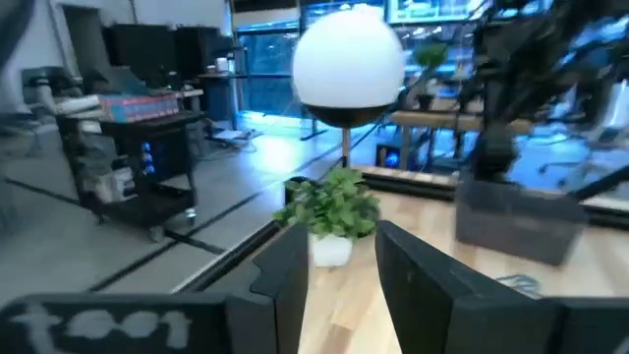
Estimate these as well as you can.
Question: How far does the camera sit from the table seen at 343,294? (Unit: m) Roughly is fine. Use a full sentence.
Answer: The depth of the table seen at 343,294 is 0.47 m.

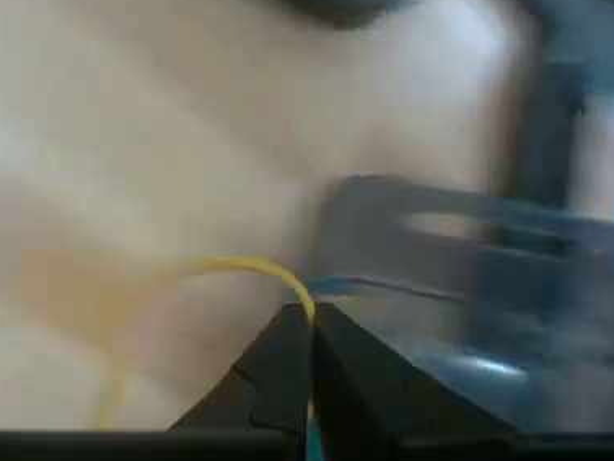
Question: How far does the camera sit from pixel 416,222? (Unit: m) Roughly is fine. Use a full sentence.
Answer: The depth of pixel 416,222 is 0.30 m.

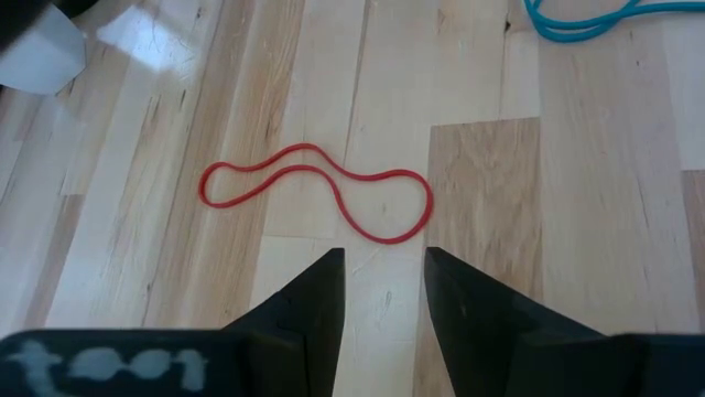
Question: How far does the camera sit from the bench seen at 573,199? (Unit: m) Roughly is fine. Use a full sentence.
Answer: The depth of the bench seen at 573,199 is 0.14 m.

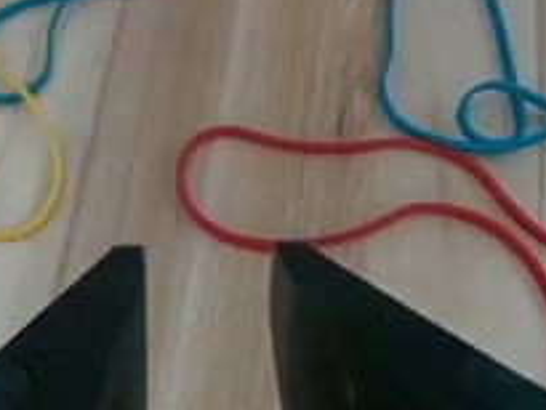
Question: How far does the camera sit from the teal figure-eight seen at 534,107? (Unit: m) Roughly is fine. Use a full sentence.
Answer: The depth of the teal figure-eight seen at 534,107 is 0.25 m.

